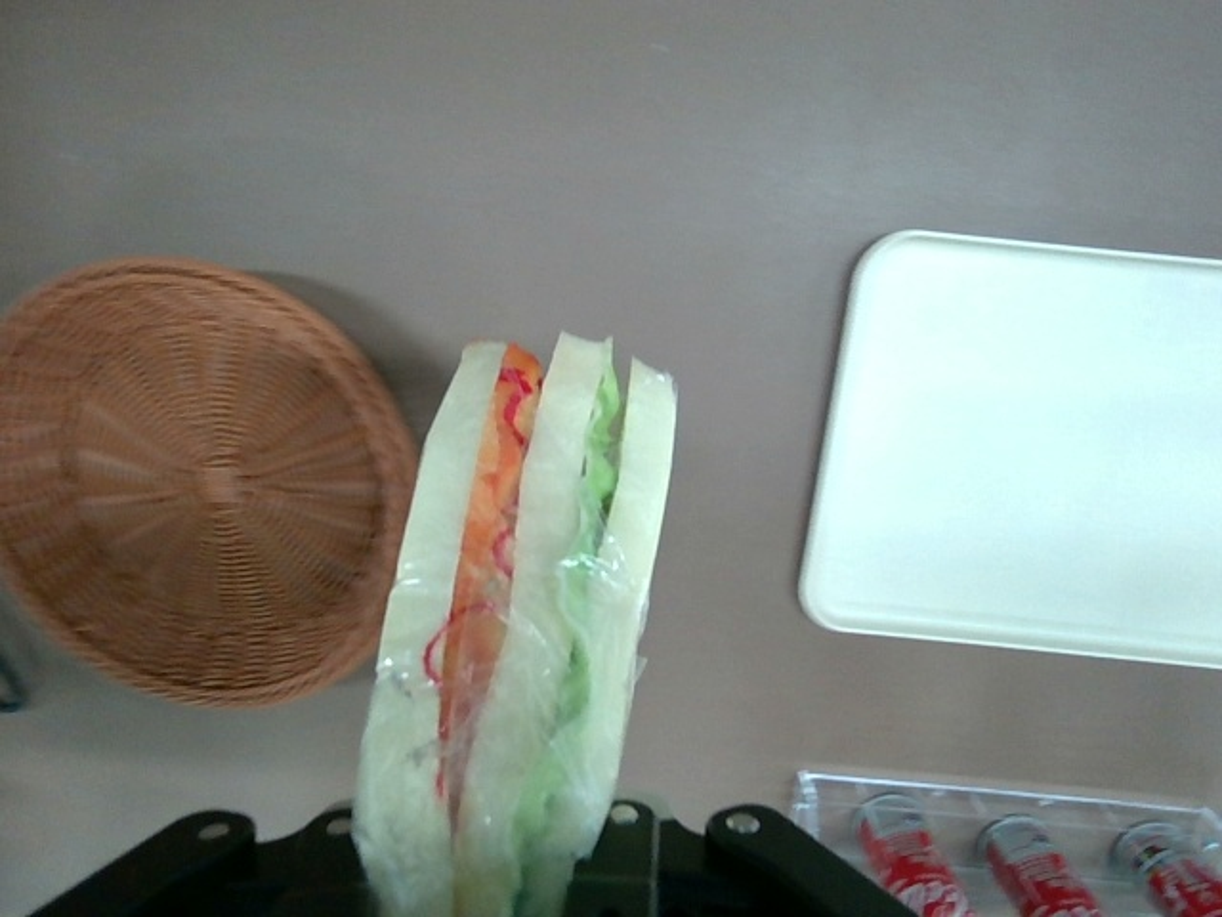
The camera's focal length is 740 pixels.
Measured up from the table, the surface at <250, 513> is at 16 mm.
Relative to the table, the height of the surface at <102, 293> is 48 mm.
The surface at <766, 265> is 0 mm above the table.
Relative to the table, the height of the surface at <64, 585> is 42 mm.
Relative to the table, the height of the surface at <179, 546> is 15 mm.
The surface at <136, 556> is 16 mm above the table.
